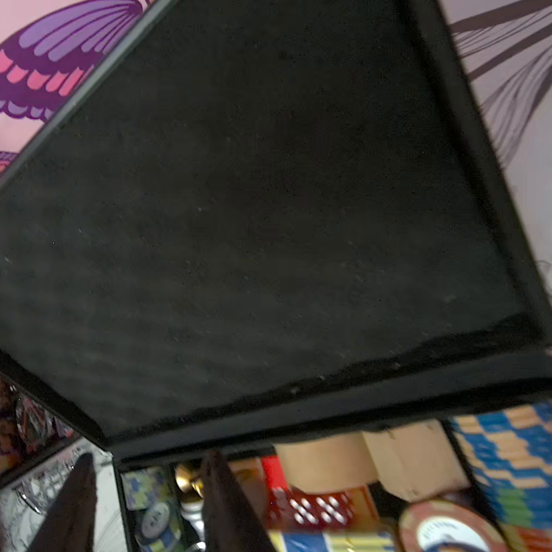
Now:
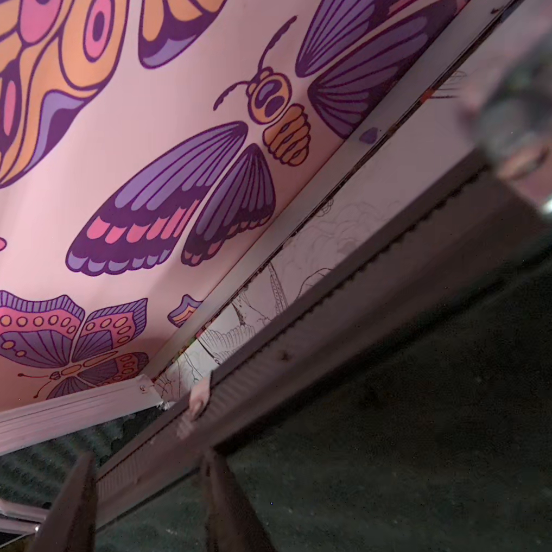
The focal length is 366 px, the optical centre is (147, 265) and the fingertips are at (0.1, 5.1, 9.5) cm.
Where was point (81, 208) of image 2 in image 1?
out of view
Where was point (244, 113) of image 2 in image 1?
out of view
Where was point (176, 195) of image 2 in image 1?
[76, 54]
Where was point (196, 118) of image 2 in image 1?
out of view
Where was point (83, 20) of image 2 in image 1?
out of view
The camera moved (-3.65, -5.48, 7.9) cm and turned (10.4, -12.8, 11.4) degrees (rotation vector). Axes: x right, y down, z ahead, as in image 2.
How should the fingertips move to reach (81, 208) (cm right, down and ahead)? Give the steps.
Same point in image 1: out of view, so can't triangulate
Depth by eye ≈ 26.1 cm
Right of the camera ≈ -4.7 cm
Down from the camera ≈ -3.8 cm
Offset = (right, down, depth) − fingertips = (-4.7, -3.8, 26.1) − (0.1, 5.1, 9.5) = (-4.8, -8.9, 16.6) cm
Would the fingertips close on that exact spot? no
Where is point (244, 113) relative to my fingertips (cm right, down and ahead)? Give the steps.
Same point in image 1: out of view, so can't triangulate
Depth by eye ≈ 24.2 cm
Right of the camera ≈ 6.4 cm
Down from the camera ≈ -9.4 cm
Offset = (right, down, depth) − fingertips = (6.4, -9.4, 24.2) − (0.1, 5.1, 9.5) = (6.3, -14.5, 14.7) cm
Would the fingertips close on that exact spot? no
